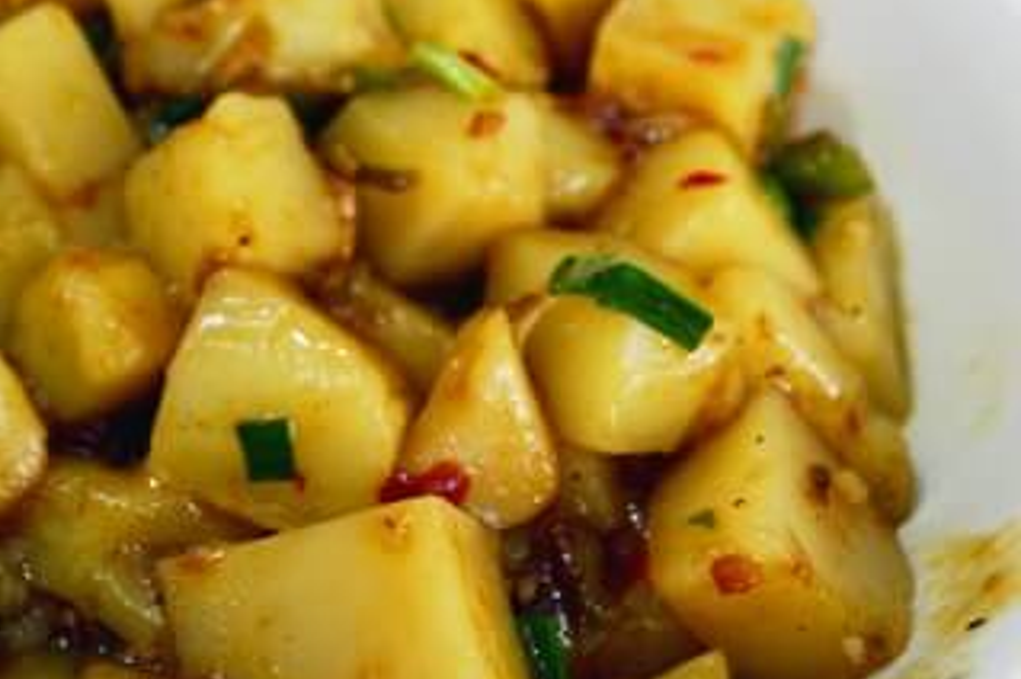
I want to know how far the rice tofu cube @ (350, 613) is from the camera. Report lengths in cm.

28.5cm.

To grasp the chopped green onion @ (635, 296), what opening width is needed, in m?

0.005m.

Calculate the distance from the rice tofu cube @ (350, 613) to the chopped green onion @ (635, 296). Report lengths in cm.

4.5cm.

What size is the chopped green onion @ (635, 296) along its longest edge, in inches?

0.6in.

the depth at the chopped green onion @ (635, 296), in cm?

31.0cm.

